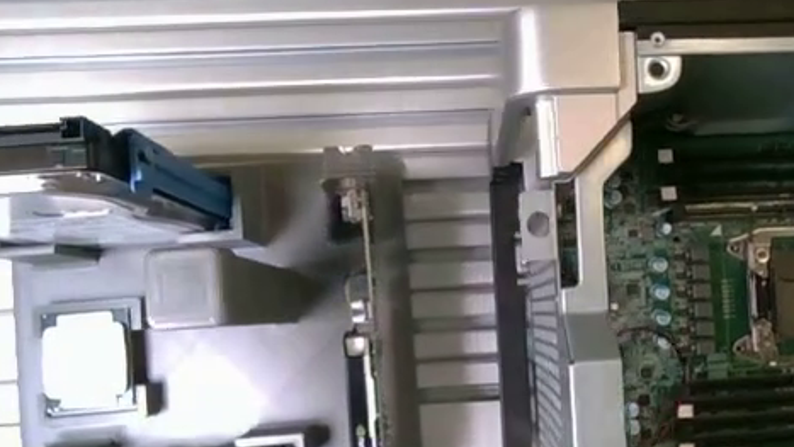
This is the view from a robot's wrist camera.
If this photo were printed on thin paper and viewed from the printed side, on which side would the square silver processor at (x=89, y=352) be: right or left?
Left
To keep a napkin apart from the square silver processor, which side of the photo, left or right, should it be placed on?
Right
